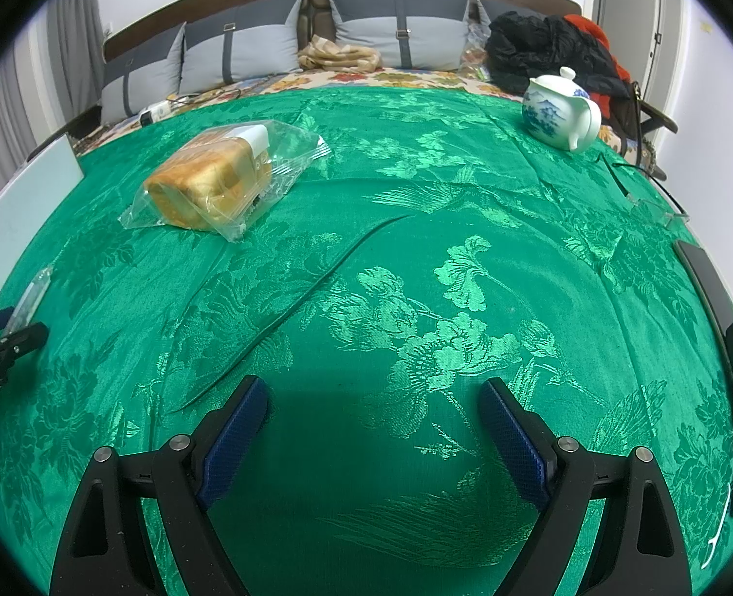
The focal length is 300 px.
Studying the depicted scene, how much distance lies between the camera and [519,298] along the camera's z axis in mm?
144

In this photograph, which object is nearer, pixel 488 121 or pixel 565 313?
pixel 565 313

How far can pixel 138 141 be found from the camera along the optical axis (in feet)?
1.208

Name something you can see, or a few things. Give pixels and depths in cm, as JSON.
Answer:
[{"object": "blue-and-white teapot", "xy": [560, 112], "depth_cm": 23.9}, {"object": "bread loaf", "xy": [212, 182], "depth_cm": 15.6}]

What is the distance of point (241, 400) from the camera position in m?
0.093

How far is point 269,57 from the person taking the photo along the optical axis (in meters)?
0.855

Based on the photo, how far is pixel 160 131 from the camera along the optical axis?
376mm

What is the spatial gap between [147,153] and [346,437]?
1.507 feet

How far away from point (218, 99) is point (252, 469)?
105.9 centimetres

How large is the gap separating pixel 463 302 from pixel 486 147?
0.673 ft

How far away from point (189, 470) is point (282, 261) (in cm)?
12.1

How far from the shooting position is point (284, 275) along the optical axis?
0.509 ft

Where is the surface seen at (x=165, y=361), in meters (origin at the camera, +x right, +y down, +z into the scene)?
(-0.101, 0.031, 0.123)

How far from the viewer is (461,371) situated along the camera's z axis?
0.400 feet

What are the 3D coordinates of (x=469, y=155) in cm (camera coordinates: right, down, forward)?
(9.5, -13.2, 24.4)

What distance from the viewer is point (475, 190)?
20.5 centimetres

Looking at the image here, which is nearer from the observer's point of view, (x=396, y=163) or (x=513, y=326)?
(x=513, y=326)

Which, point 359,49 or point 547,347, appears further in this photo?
point 359,49
